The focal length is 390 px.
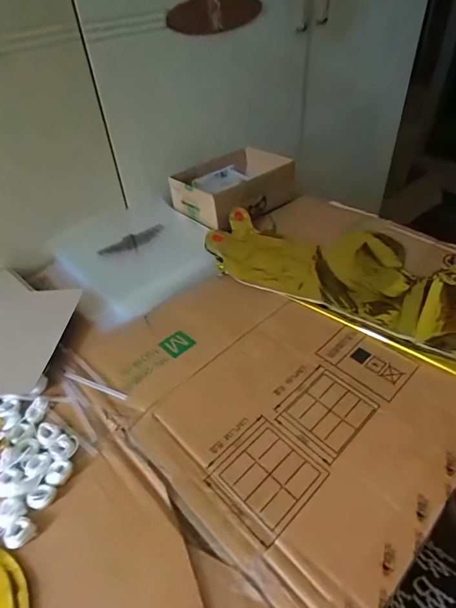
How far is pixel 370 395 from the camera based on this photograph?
0.393 metres

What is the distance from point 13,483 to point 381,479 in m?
0.318

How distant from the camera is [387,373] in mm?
412

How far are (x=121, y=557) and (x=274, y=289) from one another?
33.8 cm

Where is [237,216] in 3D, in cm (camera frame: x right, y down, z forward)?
(1.5, -14.2, 62.3)

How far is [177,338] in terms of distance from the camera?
462 millimetres

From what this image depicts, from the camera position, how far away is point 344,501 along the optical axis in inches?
12.68

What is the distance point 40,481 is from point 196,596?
0.160m

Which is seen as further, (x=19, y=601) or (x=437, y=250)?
(x=437, y=250)

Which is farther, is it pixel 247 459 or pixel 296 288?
pixel 296 288

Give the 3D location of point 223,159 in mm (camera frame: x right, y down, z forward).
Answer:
(-8, -275, 733)

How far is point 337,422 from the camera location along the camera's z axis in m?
0.373

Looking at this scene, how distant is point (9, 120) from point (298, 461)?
0.613 meters

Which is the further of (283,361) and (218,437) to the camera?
(283,361)

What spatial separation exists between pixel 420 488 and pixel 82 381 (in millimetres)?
342

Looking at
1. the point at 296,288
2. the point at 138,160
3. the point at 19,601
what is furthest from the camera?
the point at 138,160

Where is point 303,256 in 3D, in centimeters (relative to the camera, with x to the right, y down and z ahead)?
(11.3, -7.0, 57.1)

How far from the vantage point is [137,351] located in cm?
45.1

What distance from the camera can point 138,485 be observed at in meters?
0.333

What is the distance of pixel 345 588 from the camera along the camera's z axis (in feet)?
0.913

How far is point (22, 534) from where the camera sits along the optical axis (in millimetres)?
304

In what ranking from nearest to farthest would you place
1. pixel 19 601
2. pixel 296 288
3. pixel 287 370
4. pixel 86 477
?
1. pixel 19 601
2. pixel 86 477
3. pixel 287 370
4. pixel 296 288

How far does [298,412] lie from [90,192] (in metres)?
0.514
